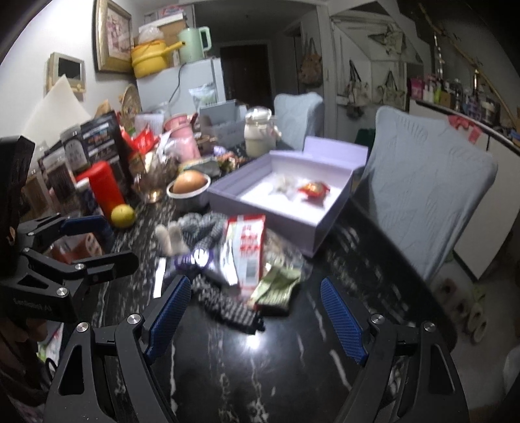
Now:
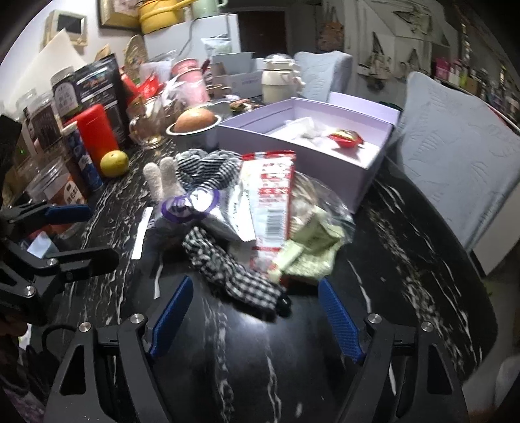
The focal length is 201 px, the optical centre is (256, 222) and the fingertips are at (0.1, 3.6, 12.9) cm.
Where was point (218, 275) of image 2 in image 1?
[215, 306]
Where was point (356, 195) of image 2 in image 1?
[313, 244]
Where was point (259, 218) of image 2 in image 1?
[241, 267]
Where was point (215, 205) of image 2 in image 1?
[211, 260]
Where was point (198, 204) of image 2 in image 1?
[199, 261]
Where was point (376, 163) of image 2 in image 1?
[334, 213]
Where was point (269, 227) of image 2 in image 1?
[248, 273]
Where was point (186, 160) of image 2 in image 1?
[187, 224]
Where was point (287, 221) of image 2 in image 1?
[259, 268]
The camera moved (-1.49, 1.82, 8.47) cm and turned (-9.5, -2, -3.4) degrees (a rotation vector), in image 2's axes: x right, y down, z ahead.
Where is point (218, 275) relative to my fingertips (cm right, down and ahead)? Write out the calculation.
Match in image 1: (215, 306)
Lens distortion: small
Corrected for the turn = (215, 306) rotated by (9.5, 2, 3.4) degrees = (221, 267)
Parallax in y = 267 - 275 = -8 px, too small to triangulate
Depth by eye ≈ 13.8 cm
Right of the camera ≈ -2.7 cm
Down from the camera ≈ 3.8 cm
Offset = (right, down, depth) - fingertips = (-2.7, 3.8, 13.8) - (0.1, 3.6, 12.9) = (-2.8, 0.2, 0.9) cm
Between the fingers? maybe
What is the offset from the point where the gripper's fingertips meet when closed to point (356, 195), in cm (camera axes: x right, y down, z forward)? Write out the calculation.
Match in image 1: (313, 244)
Lens distortion: too large to triangulate
Depth by eye ≈ 19.1 cm
Right of the camera ≈ 10.5 cm
Down from the camera ≈ -2.8 cm
Offset = (right, down, depth) - fingertips = (10.5, -2.8, 19.1) - (0.1, 3.6, 12.9) = (10.4, -6.4, 6.2) cm
Between the fingers? no
